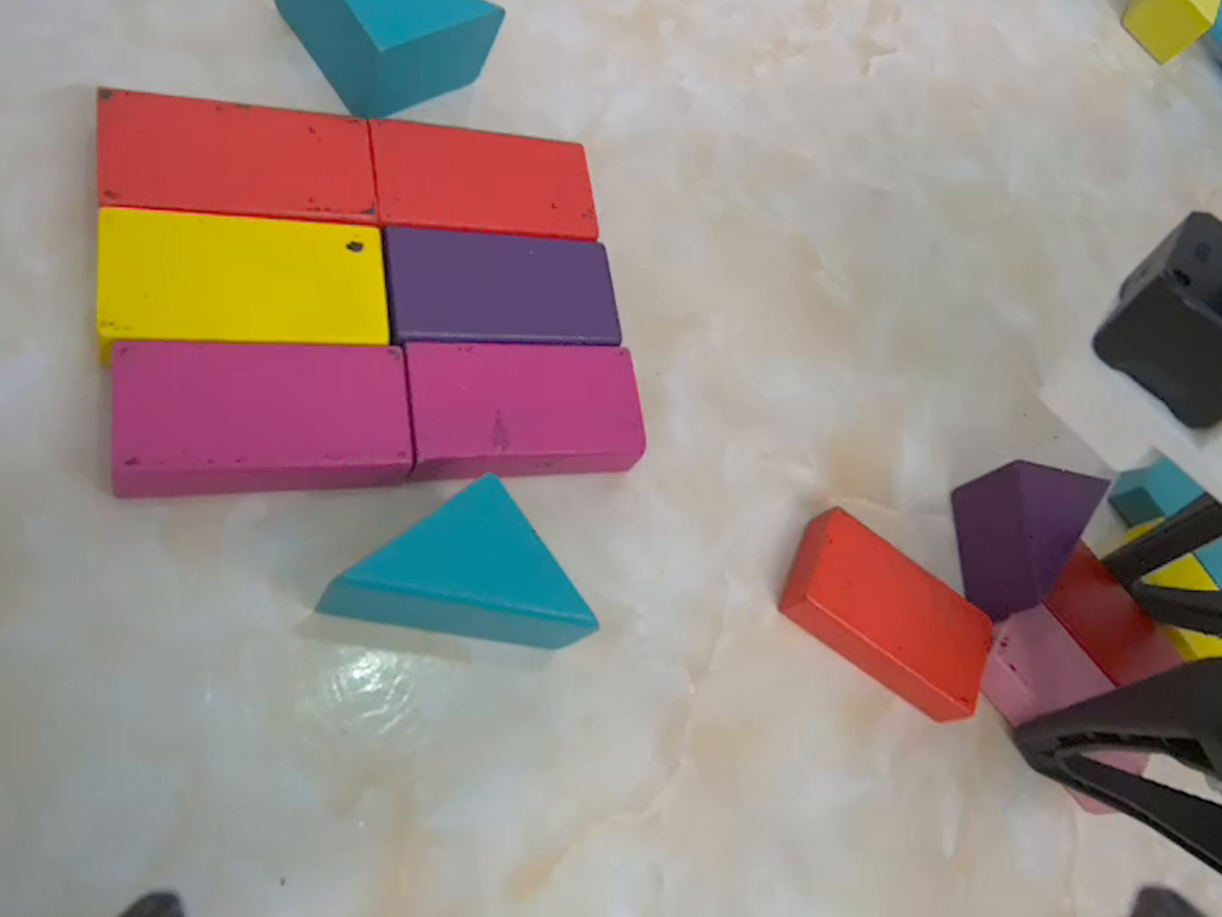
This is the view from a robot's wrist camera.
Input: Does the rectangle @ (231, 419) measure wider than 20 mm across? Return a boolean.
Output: True
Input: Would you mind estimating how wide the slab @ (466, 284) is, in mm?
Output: 27 mm
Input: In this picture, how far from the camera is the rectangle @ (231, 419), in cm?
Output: 20.1 cm
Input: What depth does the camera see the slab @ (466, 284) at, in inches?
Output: 9.4 in
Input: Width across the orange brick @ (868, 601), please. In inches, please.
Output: 1.3 in
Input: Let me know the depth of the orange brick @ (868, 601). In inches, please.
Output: 10.2 in
